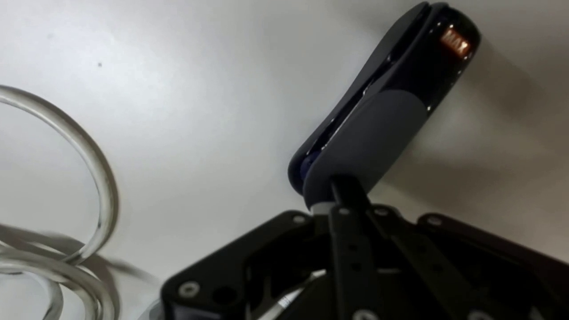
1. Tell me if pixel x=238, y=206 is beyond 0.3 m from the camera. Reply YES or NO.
NO
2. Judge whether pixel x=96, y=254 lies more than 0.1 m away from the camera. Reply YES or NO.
YES
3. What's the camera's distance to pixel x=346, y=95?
approx. 0.202 m
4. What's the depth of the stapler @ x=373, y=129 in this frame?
approx. 0.163 m
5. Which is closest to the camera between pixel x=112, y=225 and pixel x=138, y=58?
pixel x=138, y=58
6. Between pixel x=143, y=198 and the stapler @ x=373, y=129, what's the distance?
approx. 0.163 m
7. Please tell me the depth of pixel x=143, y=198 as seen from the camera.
approx. 0.228 m
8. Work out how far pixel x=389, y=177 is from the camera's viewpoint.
approx. 0.230 m
